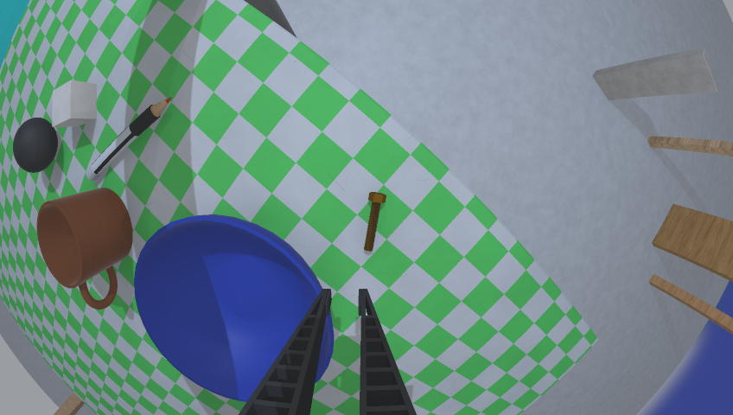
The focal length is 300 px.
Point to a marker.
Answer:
[126,138]

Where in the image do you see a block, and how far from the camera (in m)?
(73, 104), 0.182 m

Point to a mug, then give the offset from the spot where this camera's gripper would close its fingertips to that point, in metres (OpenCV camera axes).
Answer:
(93, 235), offset (-0.237, -0.016, 0.049)

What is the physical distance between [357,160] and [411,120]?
3.204ft

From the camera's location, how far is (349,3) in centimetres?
103.6

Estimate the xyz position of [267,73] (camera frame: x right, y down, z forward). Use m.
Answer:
(-0.084, -0.113, 0.224)

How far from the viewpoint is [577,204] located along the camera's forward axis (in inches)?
49.19

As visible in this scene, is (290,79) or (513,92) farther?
(513,92)

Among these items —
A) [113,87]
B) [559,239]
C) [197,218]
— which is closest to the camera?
[197,218]

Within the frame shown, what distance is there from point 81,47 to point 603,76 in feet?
5.914

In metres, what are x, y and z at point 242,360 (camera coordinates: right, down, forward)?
(-0.122, 0.151, 0.248)

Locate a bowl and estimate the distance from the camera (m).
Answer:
(224, 300), 0.260 m

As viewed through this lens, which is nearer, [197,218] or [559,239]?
[197,218]

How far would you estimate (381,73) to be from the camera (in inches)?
43.52

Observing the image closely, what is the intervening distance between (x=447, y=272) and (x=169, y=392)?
1.325ft

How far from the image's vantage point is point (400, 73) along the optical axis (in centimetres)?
110.8

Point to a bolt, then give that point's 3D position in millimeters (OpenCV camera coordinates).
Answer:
[373, 219], at (6, 10, 243)

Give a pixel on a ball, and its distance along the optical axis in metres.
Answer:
(41, 148), 0.182 metres

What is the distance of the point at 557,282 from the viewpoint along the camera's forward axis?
133.4 centimetres

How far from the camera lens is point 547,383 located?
31.0 cm

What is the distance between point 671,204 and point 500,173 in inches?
61.01

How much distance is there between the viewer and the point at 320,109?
0.232 m

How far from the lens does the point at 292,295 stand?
0.258 meters
